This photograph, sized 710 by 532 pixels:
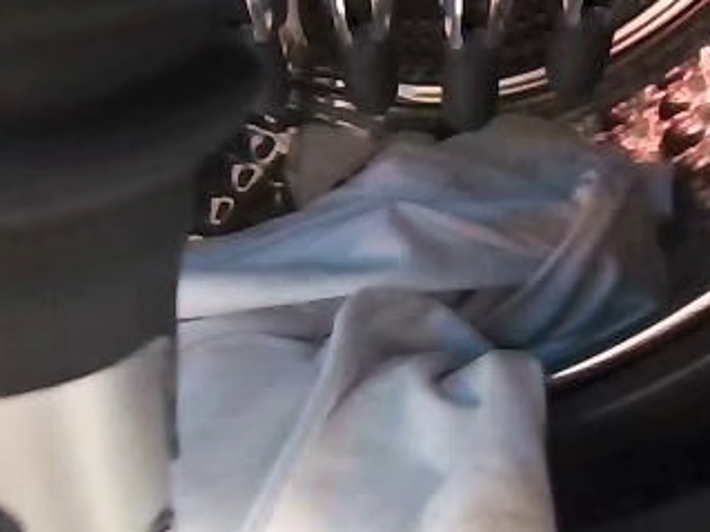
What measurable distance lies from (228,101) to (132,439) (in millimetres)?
38

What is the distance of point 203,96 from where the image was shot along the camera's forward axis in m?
0.06

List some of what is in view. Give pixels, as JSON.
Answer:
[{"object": "white garment", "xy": [375, 470]}]

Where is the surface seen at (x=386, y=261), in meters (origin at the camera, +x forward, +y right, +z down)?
(0.218, 0.010, -0.001)

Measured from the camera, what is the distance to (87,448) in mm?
72

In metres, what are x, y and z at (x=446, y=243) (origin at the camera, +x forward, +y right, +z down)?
(0.226, 0.030, -0.007)

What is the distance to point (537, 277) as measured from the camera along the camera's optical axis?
8.74 inches

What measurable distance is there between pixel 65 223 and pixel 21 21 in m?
0.02

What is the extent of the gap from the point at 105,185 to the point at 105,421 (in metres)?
0.03

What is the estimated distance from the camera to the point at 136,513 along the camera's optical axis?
8.0 cm

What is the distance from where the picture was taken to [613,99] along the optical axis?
0.50m

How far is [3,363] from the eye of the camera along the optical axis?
0.06 meters

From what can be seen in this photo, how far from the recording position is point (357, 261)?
22.0 centimetres

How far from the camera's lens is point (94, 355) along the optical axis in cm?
6.8
